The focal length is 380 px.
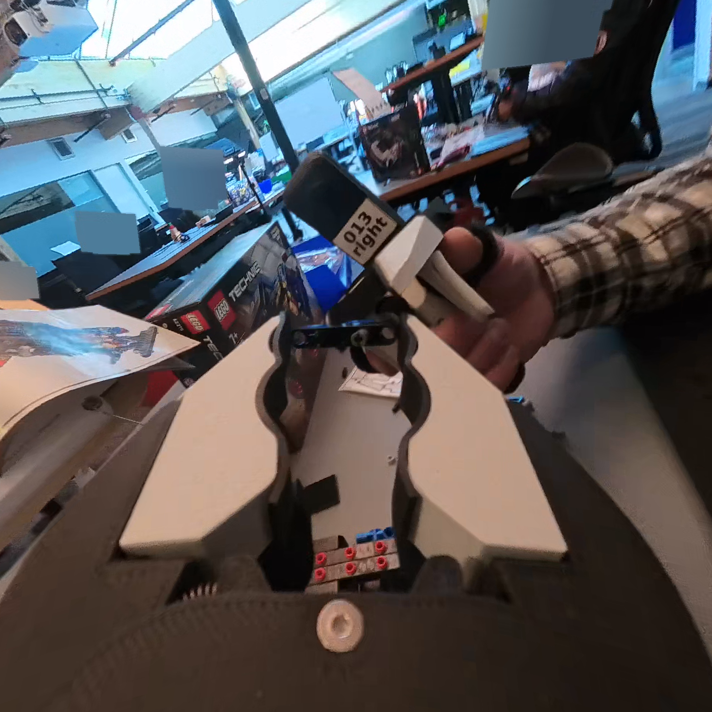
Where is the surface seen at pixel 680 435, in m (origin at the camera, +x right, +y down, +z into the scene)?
(0.212, 0.053, 0.259)

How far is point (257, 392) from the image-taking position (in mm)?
94

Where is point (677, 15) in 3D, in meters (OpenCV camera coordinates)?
(2.809, -2.973, 3.490)

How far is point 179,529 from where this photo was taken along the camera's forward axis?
6.3 centimetres

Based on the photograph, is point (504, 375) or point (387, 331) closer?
point (387, 331)

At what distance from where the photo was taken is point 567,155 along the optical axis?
0.544 metres

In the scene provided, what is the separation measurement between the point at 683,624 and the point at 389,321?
0.100 m

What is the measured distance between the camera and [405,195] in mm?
1673

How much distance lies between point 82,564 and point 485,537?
0.064 metres

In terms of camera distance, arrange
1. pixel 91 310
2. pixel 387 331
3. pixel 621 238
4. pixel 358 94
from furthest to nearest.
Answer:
1. pixel 358 94
2. pixel 91 310
3. pixel 621 238
4. pixel 387 331

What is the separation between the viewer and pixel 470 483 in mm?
73

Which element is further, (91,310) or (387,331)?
(91,310)

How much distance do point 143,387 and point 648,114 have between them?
6.989 feet

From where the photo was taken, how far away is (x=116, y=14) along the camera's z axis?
185.48 inches

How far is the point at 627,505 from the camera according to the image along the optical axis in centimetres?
24.8

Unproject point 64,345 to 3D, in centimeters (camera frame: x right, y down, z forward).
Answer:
(-21.0, -0.7, 26.9)

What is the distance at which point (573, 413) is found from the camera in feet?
1.047

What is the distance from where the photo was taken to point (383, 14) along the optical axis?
503.8 cm

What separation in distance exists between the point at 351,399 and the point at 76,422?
274 mm

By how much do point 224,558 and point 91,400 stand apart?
26.2 cm

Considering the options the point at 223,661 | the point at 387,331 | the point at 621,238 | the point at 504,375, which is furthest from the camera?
the point at 621,238

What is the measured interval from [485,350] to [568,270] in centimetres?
10.9
